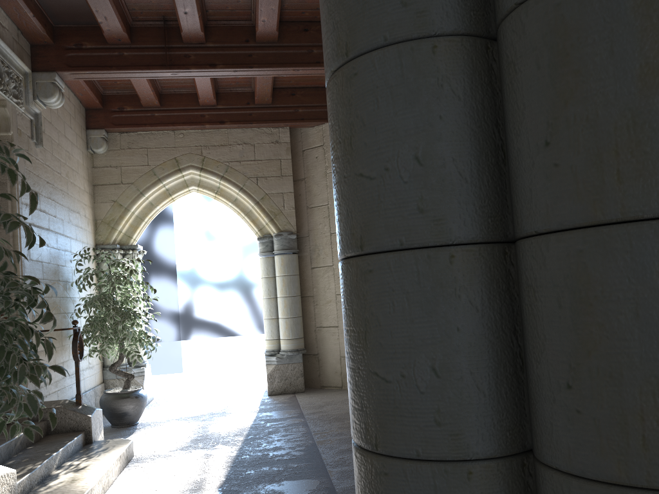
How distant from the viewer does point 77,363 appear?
413 centimetres

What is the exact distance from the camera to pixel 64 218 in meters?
5.01

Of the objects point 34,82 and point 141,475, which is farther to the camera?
point 34,82

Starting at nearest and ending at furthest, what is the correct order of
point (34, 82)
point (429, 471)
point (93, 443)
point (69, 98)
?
point (429, 471) → point (93, 443) → point (34, 82) → point (69, 98)

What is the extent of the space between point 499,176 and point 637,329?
225 millimetres

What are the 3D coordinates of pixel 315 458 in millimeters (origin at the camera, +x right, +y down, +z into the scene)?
(-87, 1171, 3598)

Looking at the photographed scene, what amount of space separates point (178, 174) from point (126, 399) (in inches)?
97.6

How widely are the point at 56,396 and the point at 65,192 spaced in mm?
1810

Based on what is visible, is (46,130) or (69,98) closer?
(46,130)

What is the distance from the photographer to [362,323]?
0.67m

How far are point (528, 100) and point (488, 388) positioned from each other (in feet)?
0.99

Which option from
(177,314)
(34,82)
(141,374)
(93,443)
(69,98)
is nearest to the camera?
(93,443)

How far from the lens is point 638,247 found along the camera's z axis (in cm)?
49

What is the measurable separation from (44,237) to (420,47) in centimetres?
452

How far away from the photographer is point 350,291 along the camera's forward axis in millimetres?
694

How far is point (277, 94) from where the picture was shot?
20.4 ft

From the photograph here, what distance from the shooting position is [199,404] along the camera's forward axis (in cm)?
595

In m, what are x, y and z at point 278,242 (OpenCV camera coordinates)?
(-0.56, -0.34, 6.27)

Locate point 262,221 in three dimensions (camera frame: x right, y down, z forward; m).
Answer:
(-0.74, -0.58, 6.36)

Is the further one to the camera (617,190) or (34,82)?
(34,82)

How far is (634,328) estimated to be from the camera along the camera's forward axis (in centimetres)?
49

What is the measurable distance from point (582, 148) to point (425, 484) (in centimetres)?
38

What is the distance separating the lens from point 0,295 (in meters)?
1.88
